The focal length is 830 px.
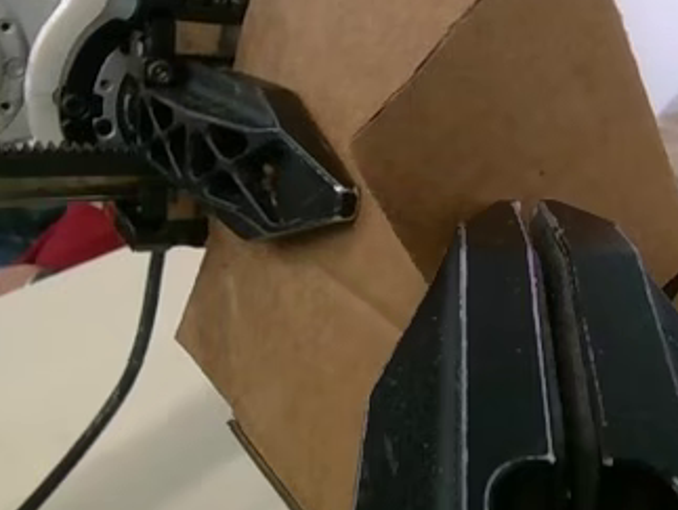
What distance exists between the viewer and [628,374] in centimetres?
6.3

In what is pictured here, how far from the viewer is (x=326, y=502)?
0.424ft

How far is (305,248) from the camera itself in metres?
0.138

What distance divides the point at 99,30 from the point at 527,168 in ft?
0.391

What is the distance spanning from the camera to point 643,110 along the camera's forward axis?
0.111 metres

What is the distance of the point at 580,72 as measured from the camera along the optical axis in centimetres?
10.3

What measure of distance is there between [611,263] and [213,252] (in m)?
0.117

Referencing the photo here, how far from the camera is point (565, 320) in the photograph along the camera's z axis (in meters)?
0.069

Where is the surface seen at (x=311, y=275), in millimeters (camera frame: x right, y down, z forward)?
(-4, 3, 136)

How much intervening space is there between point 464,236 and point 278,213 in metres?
0.056

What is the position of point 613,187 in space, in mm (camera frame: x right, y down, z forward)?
(39, -9, 111)

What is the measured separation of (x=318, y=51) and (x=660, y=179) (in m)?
0.059

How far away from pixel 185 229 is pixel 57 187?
2.8cm

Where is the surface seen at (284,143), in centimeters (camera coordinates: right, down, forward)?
(-0.8, -1.8, 13.1)

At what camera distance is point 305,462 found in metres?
0.136

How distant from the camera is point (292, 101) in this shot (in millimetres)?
141

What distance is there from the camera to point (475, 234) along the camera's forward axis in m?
0.086
